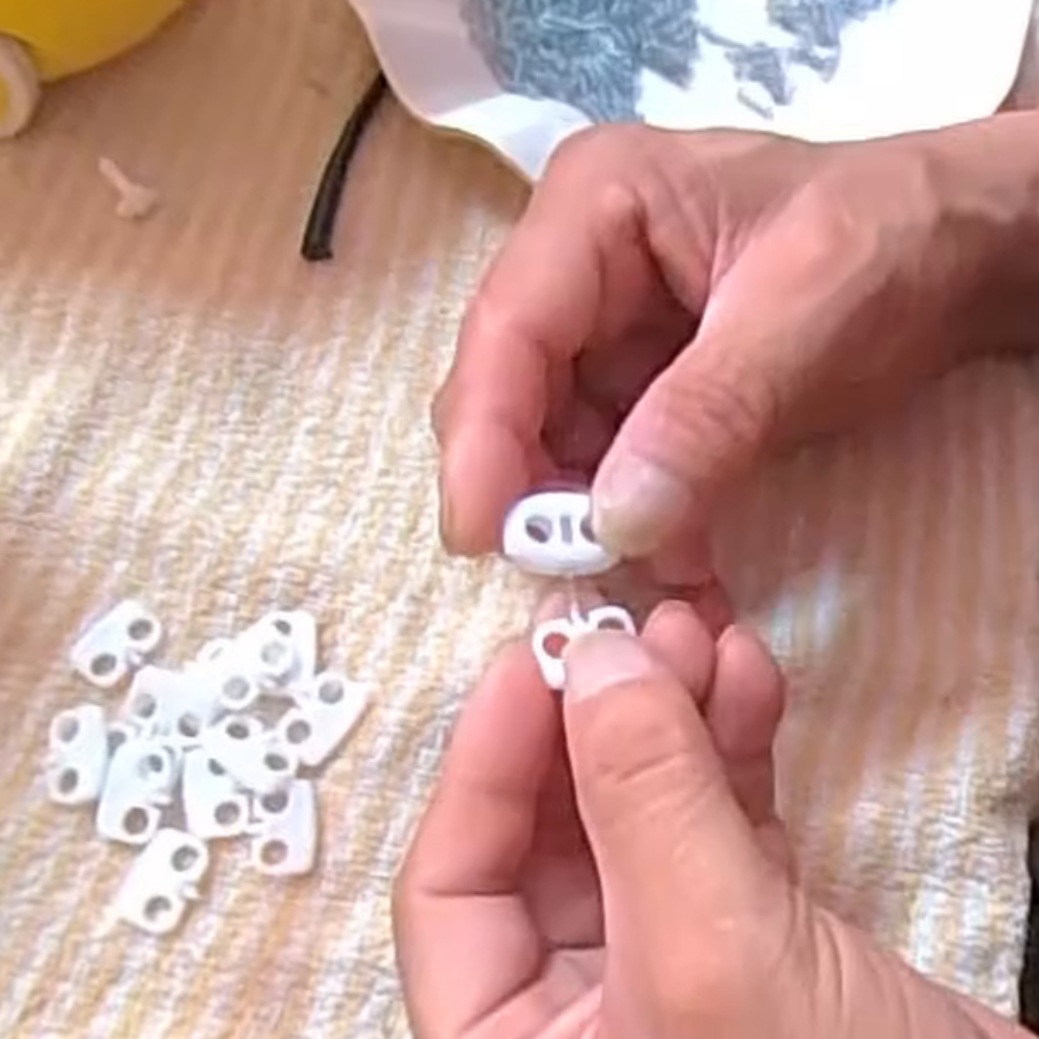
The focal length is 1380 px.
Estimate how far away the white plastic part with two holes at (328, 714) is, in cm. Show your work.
Edge pixels: (361, 683), (298, 766)
True size ≈ 2.1 cm
Size in the image = √((361 − 298)² + (766 − 683)²) = 104 px
Distance = focal length × true size ÷ size in the image = 1380 × 2.1 ÷ 104 = 27.9 cm
